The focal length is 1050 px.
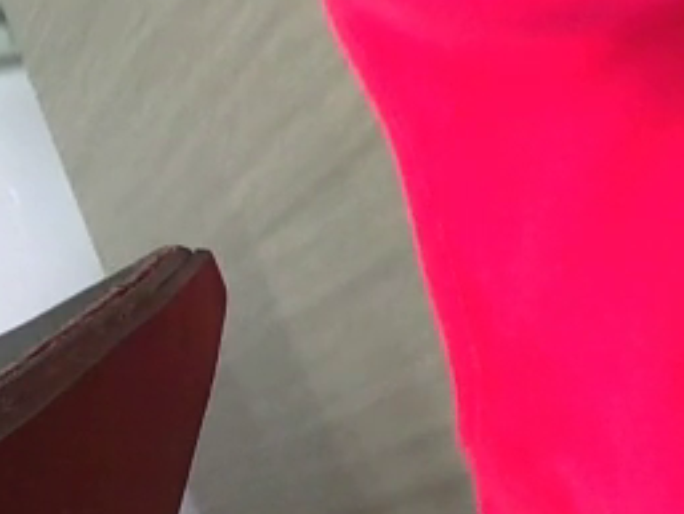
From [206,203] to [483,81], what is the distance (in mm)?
143

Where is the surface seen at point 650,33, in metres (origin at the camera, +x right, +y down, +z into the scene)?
(0.050, -0.036, 0.163)

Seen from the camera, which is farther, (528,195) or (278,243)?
(278,243)

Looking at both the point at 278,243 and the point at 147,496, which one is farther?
the point at 278,243

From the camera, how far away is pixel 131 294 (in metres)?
0.128

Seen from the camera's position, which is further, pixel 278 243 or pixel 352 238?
pixel 278 243

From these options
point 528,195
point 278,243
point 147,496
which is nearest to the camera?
point 147,496

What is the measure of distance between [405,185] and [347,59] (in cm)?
3.4

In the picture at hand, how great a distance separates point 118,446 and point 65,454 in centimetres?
1.3

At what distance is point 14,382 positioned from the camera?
0.102m

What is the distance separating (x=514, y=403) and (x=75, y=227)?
0.306 metres

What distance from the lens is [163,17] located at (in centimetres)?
31.2

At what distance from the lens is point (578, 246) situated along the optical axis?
0.634 feet

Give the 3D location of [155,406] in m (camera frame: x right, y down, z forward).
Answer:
(-0.021, 0.017, 0.132)

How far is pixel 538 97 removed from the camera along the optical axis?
0.188 metres

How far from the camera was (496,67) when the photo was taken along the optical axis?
19.3cm

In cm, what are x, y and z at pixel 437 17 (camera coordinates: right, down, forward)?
(1.8, -4.5, 19.5)

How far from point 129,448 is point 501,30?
0.100 meters

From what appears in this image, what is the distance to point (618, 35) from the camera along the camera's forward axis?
0.167 meters

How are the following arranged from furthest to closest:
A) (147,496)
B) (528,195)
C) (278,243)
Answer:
(278,243) → (528,195) → (147,496)

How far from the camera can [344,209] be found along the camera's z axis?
262mm

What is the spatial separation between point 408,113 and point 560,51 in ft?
0.160

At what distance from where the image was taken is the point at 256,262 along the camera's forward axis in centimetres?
30.7
